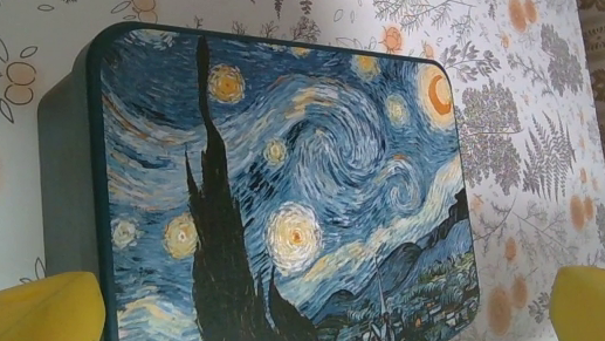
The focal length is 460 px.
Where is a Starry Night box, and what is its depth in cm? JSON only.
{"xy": [259, 195], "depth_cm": 14.5}
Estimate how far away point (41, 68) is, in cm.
17.5
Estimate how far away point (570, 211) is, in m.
0.511
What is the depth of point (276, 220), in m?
0.148
